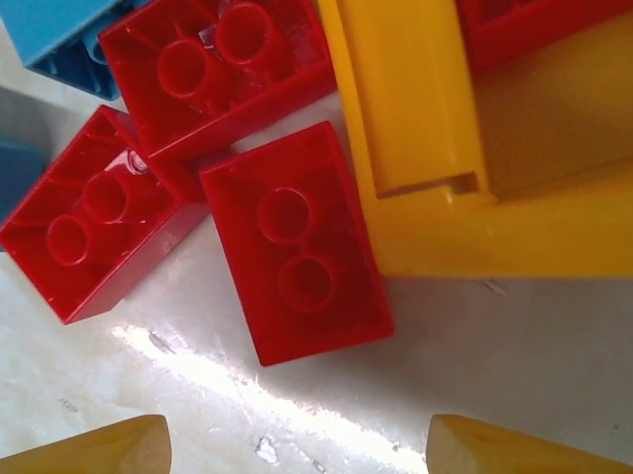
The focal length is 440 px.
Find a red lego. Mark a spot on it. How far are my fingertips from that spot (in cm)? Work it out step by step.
Where the fingertips would meet: pixel (298, 436), depth ≈ 9.3 cm
Red lego: pixel (285, 204), depth ≈ 10.0 cm
Forward = object depth - fingertip depth = 10.0 - 9.3 = 0.7 cm
Right of the fingertips ≈ -0.3 cm
Down from the fingertips ≈ -5.0 cm
Total distance = sqrt(forward^2 + right^2 + down^2) = sqrt(0.7^2 + (-0.3)^2 + (-5.0)^2) = 5.1 cm
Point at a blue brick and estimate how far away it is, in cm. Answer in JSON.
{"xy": [53, 30], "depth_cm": 9.6}
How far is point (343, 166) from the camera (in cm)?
9.3
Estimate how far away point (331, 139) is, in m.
0.09
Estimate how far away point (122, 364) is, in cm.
13.9
